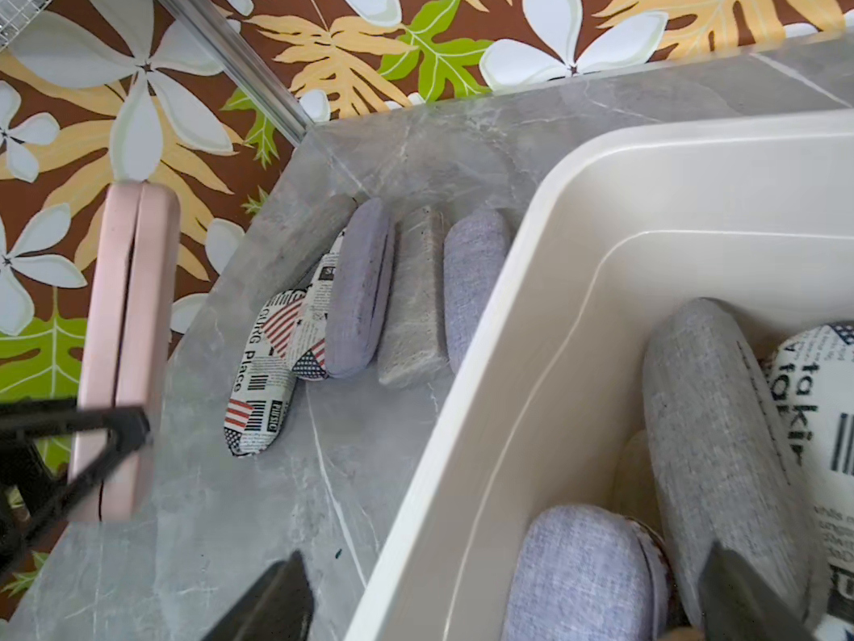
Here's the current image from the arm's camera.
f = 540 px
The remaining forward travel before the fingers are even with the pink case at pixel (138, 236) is 190 mm.
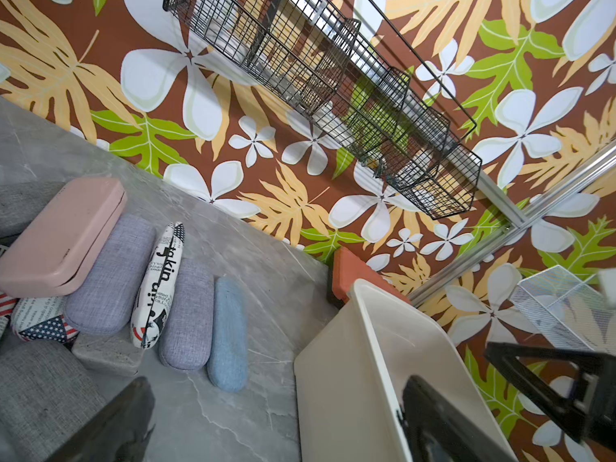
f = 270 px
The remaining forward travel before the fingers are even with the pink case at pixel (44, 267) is 149 mm.
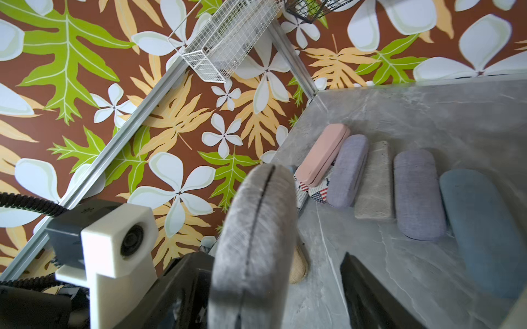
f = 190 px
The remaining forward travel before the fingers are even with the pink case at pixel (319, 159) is 334 mm.
